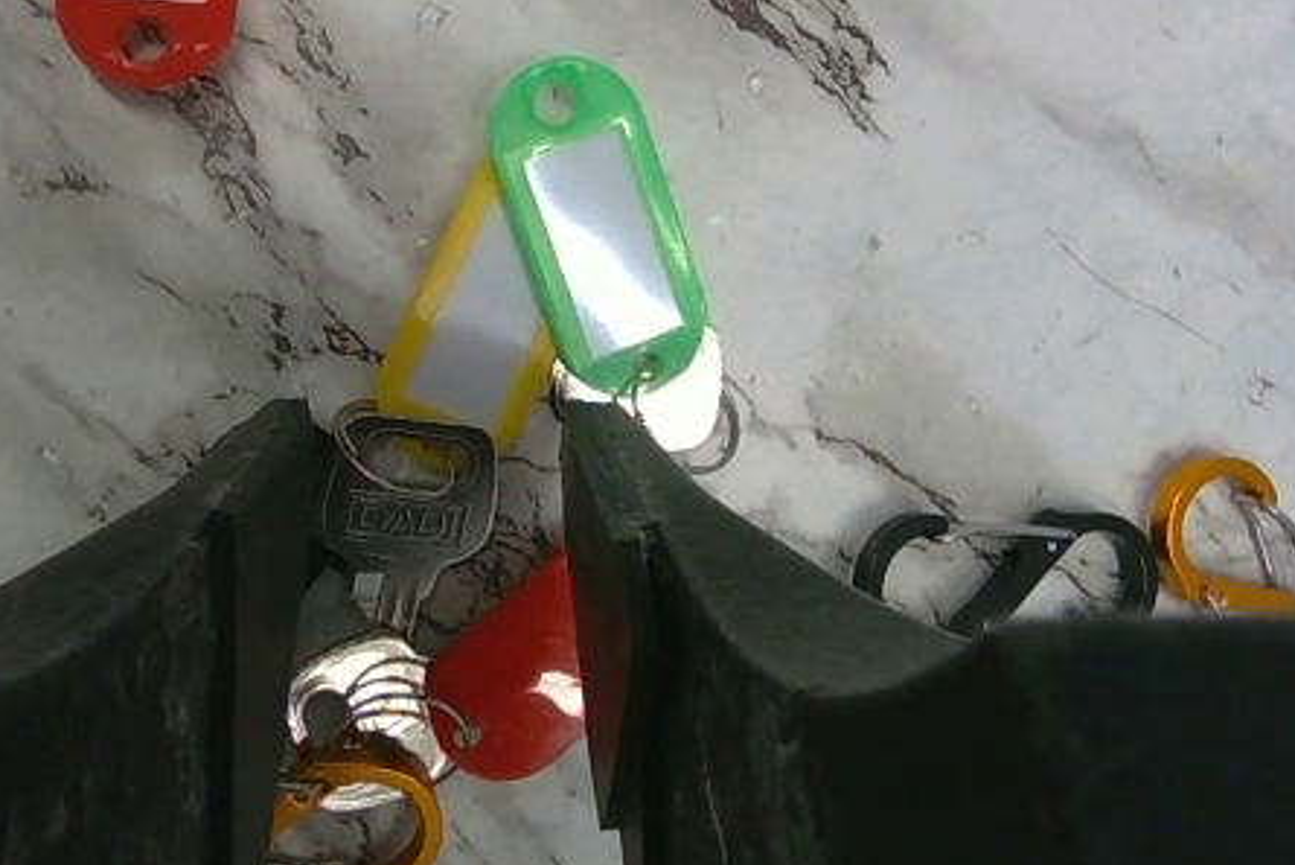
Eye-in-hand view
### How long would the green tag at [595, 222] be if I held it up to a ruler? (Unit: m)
I'd guess 0.047 m.

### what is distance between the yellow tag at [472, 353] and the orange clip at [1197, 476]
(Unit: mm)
Straight line: 116 mm.

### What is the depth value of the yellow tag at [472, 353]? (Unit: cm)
About 16.0 cm.

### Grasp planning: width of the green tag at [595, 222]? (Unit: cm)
Just about 2.2 cm.

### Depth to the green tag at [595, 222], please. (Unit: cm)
Depth: 15.9 cm.

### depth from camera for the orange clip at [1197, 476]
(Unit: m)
0.177 m or so.

